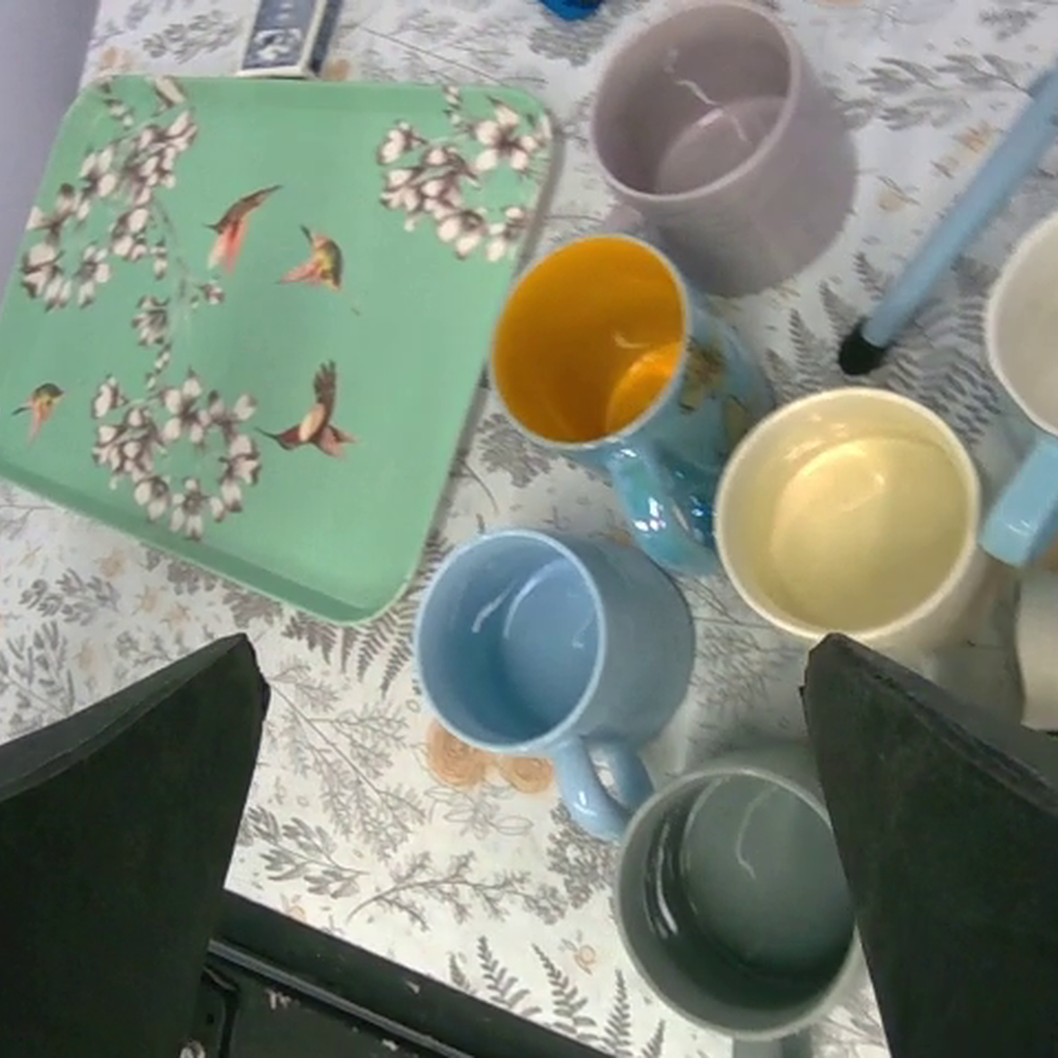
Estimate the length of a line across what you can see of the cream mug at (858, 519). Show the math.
Actual size ≈ 9.2 cm
Edge pixels: (719, 485), (980, 549)
Apparent size = √((980 - 719)² + (549 - 485)²) = 269 px
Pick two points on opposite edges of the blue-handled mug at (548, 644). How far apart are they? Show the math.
Actual size ≈ 11.7 cm
Edge pixels: (441, 567), (661, 726)
Apparent size = √((661 - 441)² + (726 - 567)²) = 271 px
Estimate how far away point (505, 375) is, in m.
0.38
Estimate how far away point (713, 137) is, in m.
0.45
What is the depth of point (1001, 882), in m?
0.09
